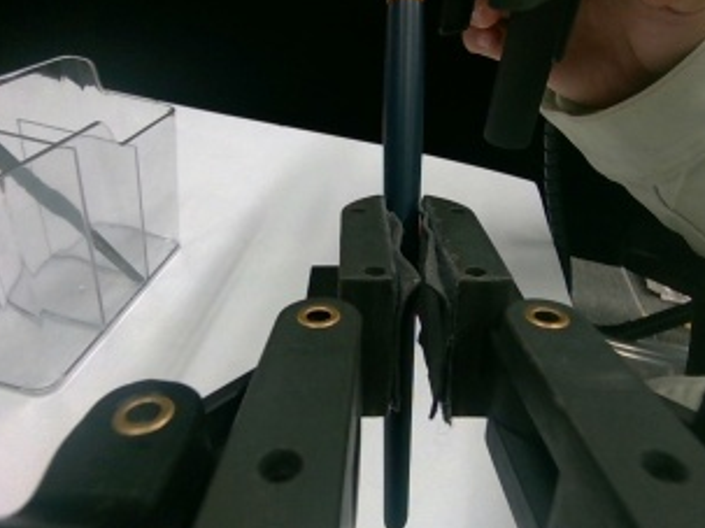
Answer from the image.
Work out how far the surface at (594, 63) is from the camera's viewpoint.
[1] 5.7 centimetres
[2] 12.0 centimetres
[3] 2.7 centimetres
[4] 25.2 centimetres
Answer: 4
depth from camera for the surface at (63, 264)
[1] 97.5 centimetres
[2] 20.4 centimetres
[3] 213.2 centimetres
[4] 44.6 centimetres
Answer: 2
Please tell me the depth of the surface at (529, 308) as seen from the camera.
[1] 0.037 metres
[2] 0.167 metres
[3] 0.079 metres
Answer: 3
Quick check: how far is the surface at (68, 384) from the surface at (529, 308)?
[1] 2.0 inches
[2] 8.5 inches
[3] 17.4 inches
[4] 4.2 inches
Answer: 2
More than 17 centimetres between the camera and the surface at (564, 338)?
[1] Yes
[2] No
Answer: 2
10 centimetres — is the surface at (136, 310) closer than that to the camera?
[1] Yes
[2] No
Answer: 2
